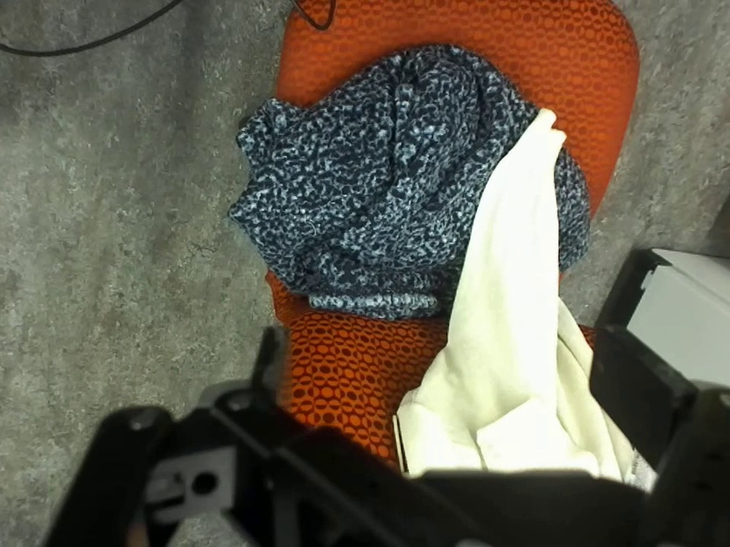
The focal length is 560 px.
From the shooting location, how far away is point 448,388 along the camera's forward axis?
0.64m

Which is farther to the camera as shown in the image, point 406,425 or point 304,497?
point 406,425

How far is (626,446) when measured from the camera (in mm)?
615

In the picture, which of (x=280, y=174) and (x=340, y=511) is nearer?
(x=340, y=511)

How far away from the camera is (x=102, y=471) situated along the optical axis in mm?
92

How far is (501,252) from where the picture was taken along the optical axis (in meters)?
0.70

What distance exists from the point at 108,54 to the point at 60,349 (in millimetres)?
763

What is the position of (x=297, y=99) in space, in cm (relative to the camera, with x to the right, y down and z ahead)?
(-8.6, -22.0, 70.1)

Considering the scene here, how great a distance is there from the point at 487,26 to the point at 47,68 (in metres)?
0.90

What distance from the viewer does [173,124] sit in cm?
121.2

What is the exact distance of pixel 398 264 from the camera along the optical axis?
73.5cm

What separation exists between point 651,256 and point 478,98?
1.05m

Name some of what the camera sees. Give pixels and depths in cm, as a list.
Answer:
- cream garment [511,305]: 66.7 cm
- knit [374,182]: 65.9 cm

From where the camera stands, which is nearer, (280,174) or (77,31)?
(280,174)

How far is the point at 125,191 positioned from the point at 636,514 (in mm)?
1336

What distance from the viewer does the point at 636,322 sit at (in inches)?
59.78

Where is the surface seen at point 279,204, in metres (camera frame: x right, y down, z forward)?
(-0.103, -0.083, 0.666)

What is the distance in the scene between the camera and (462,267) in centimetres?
76.2
